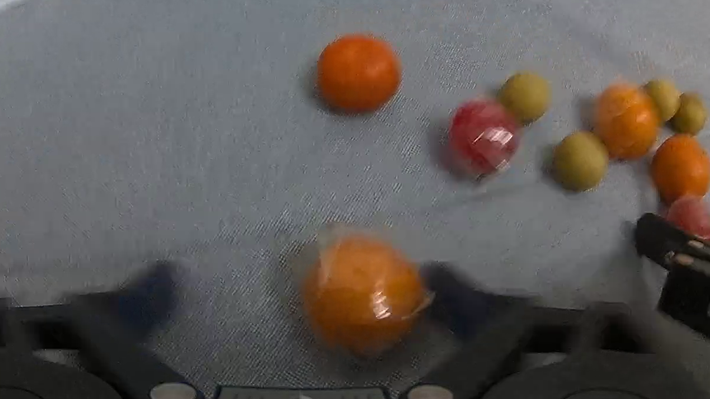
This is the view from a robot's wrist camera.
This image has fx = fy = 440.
### Quick one: in the image, is the grey cloth at pixel (122, 120) right of the orange at pixel (357, 70) or left of it?
left

### Is the orange at pixel (357, 70) over 6 cm wide? Yes or no?
no

